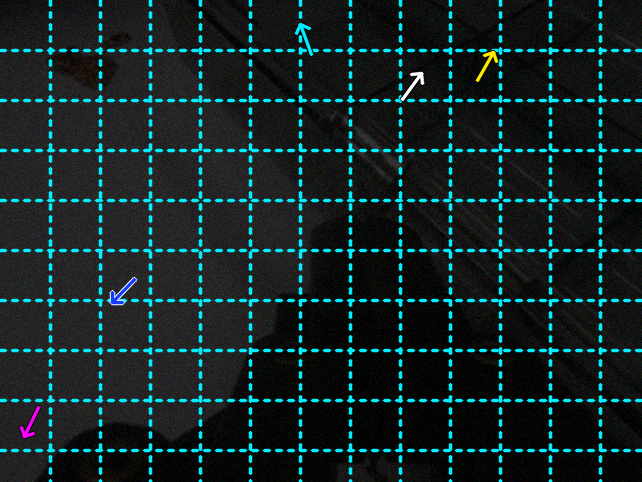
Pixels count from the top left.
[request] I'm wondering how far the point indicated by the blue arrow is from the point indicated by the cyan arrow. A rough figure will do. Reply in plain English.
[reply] Somewhere around 11cm.
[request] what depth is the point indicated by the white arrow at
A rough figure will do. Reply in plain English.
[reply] Around 14cm.
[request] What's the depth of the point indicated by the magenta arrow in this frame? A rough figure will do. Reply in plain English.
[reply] 12cm or so.
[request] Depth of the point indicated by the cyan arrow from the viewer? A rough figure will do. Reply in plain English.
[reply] It's roughly 19cm from the lens.
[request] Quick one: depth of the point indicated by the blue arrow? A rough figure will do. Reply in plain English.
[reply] About 14cm from the camera.
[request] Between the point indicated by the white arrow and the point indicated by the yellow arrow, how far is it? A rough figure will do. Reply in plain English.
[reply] ~2cm
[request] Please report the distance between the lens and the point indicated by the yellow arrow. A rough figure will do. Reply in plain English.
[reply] It's 15cm away.
